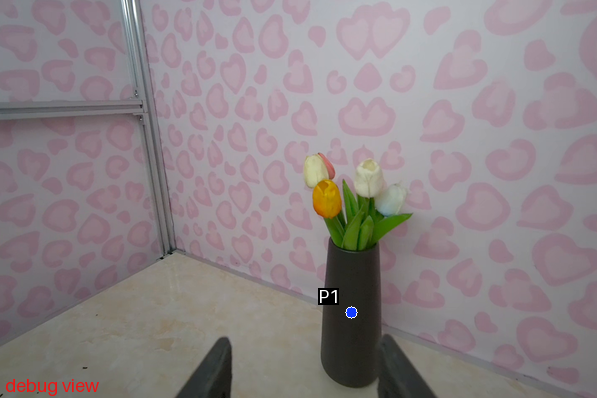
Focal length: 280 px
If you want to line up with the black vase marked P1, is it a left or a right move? right
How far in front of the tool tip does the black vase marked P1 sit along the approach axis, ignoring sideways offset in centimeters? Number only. 21.9
